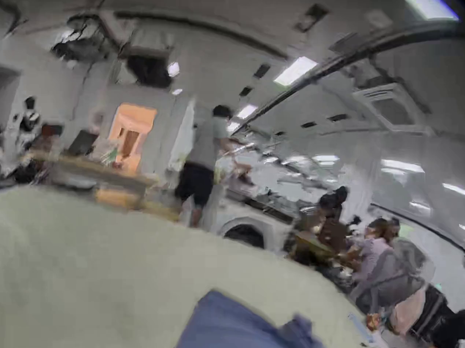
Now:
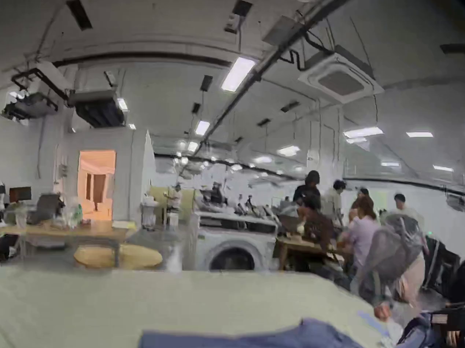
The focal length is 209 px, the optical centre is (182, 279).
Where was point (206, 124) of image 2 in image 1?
[251, 109]
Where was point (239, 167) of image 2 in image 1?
[273, 159]
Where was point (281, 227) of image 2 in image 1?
[298, 221]
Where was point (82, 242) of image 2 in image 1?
[108, 181]
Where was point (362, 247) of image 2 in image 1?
[369, 262]
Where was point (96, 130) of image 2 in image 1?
[141, 87]
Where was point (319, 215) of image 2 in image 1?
[337, 223]
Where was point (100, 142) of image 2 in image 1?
[142, 99]
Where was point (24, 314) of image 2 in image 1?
[47, 223]
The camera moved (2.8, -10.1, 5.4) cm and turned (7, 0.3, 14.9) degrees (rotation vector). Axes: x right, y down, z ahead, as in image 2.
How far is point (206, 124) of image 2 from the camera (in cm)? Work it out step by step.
In image 1: (251, 109)
Lens distortion: too large to triangulate
Estimated depth ≈ 534.3 cm
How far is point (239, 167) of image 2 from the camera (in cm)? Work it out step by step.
In image 1: (273, 159)
Lens distortion: too large to triangulate
Estimated depth ≈ 730.6 cm
